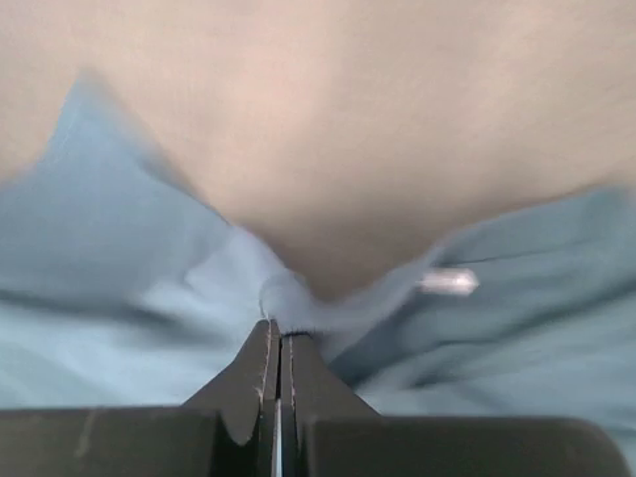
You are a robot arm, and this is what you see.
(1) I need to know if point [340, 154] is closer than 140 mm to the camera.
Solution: Nope.
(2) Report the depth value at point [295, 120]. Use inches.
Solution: About 11.5 in.
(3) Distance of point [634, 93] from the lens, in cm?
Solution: About 22.7 cm.
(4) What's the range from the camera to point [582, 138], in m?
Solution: About 0.234 m.
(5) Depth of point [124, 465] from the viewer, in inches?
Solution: About 1.2 in.
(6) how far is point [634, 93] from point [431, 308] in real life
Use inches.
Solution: About 5.0 in.
